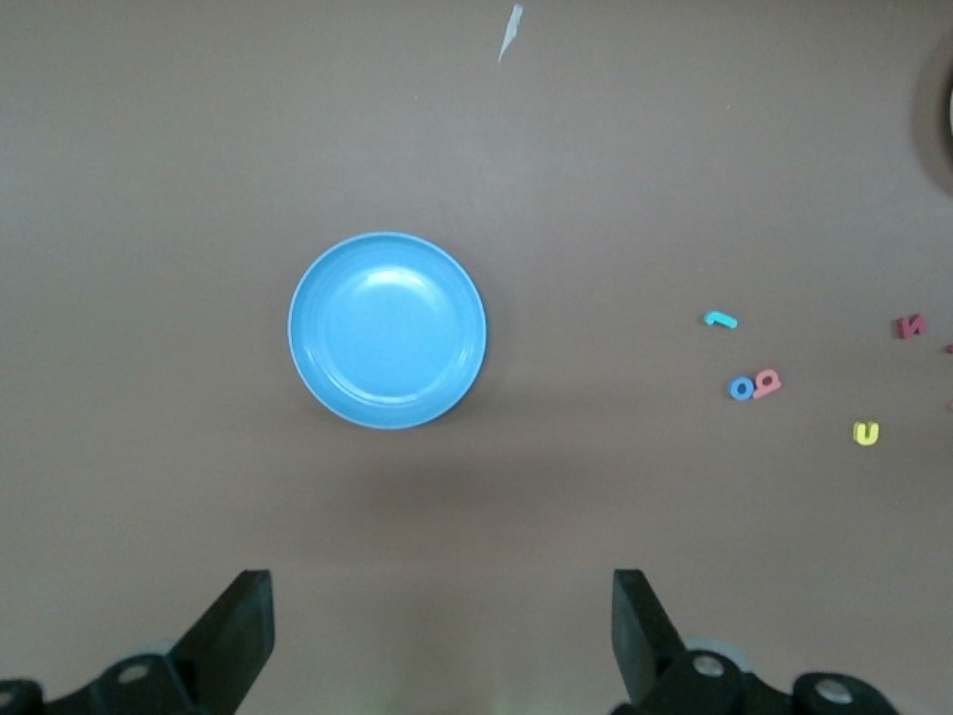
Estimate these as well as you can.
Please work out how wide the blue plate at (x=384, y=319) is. The estimated width of the blue plate at (x=384, y=319) is 7.7 in.
